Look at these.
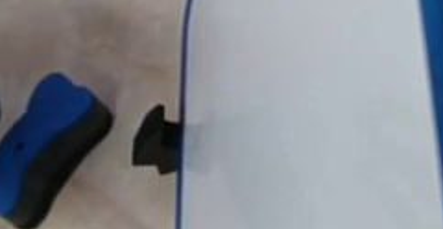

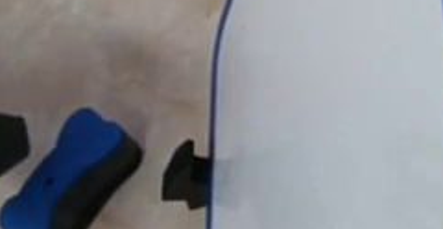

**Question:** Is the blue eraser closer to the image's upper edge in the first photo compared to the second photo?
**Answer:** yes

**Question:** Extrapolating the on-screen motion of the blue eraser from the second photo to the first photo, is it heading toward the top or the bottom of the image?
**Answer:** the top

